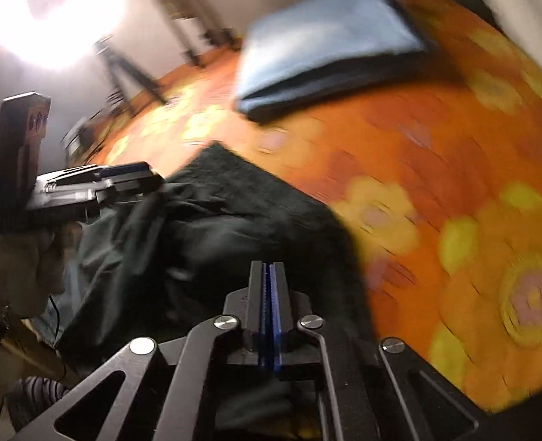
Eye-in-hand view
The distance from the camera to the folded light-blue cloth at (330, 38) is 27.2 cm.
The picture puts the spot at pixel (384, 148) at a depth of 21.7 cm.
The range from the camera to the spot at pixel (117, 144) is 48.1 cm.
